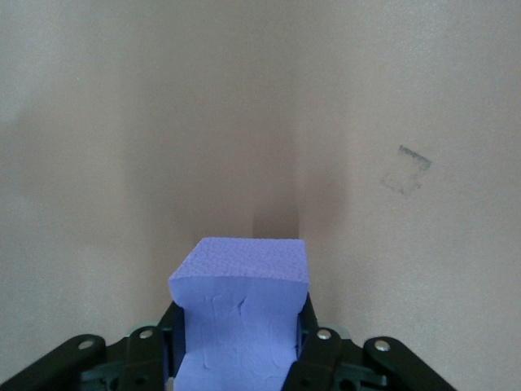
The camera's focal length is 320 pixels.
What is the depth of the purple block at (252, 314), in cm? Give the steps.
Real size ~ 4.9 cm
Endpoints: (185, 314), (297, 314)
Size in pixels = 297 - 185 = 112 px
Depth = focal length * real size / size in pixels = 320 * 4.9 / 112 = 14.0 cm
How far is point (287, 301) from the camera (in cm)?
13.2
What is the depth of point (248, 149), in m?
0.202
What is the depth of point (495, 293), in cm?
18.0
